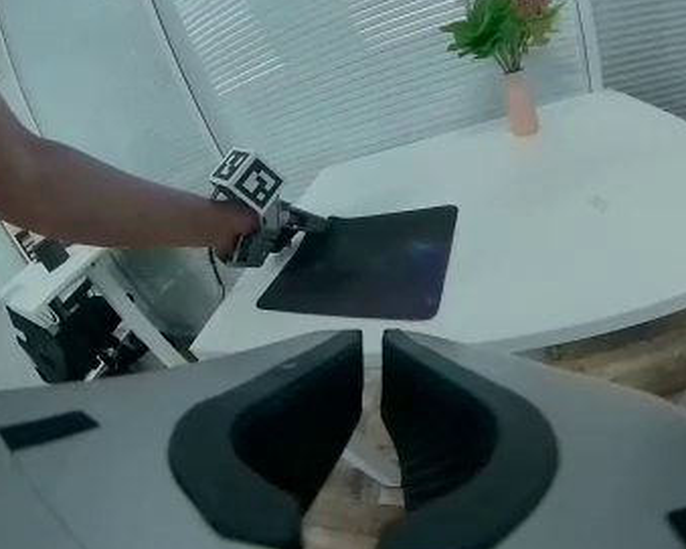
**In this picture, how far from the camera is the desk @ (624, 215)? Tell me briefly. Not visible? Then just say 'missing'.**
In camera coordinates, the desk @ (624, 215) has a depth of 269 mm.

